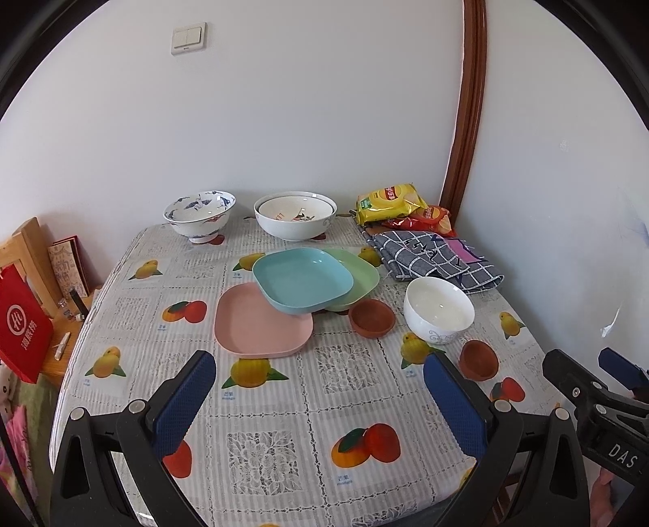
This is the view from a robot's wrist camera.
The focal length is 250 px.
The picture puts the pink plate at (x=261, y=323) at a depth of 36.7 centimeters.
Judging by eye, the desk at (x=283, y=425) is 25.6 centimeters from the camera.
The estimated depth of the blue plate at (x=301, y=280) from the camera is 40.8 centimeters.
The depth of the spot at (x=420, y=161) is 67.6 centimeters.
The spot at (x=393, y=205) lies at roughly 58.9 centimeters from the camera.
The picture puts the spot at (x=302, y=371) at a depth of 32.0 centimeters.
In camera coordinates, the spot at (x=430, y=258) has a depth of 50.5 centimeters.
